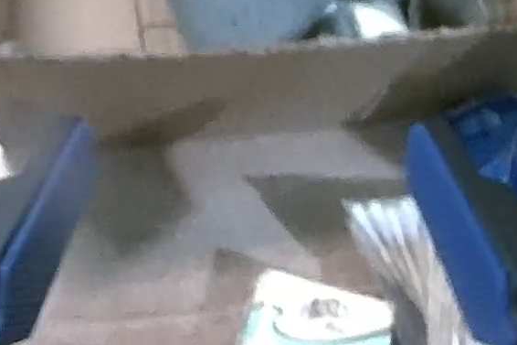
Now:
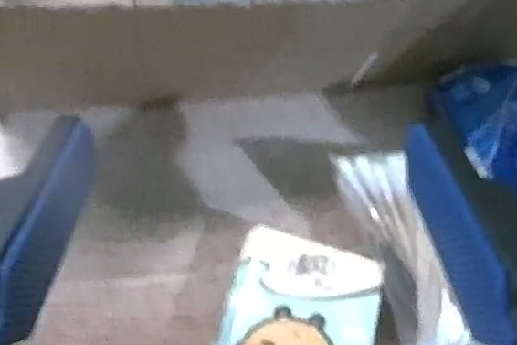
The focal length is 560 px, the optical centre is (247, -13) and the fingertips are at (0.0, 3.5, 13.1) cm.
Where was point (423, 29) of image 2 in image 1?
[435, 67]
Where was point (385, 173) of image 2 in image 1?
[398, 216]
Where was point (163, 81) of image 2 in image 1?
[172, 118]
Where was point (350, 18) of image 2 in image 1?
[363, 58]
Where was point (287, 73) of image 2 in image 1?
[298, 110]
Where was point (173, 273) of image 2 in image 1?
[184, 314]
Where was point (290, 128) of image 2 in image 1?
[300, 165]
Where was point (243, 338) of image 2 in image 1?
out of view
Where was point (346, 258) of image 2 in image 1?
[357, 301]
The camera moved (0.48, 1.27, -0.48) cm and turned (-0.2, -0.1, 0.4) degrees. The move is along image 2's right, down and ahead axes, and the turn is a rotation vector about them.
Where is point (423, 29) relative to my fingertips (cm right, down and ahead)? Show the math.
Match in image 1: (435, 67)
Lens distortion: small
Without the rotation = (435, 67) rotated by (0.2, 0.1, -0.4) degrees = (437, 64)
Shift in y = 64 - 29 = 35 px
Pixels from centre = 64 - (-13) = 77 px
Depth = (focal length * move down - pixels from centre * move ahead) / shift = (560 * 1.27 - 77 * (-0.48)) / 35 = (711.2 - (-36.96)) / 35 = 748.16 / 35 = 21.4 cm
Right of the camera ~ 7.0 cm
Down from the camera ~ 1.7 cm
Offset = (right, down, depth) - fingertips = (7.0, 1.7, 21.4) - (0.0, 3.5, 13.1) = (7.0, -1.8, 8.3) cm
Between the fingers? no
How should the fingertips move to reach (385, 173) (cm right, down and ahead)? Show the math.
Match in image 1: (398, 216)
Lens distortion: too large to triangulate
Depth ~ 16.9 cm
Right of the camera ~ 4.5 cm
Down from the camera ~ 6.0 cm
Offset = (right, down, depth) - fingertips = (4.5, 6.0, 16.9) - (0.0, 3.5, 13.1) = (4.5, 2.5, 3.8) cm
Between the fingers? no
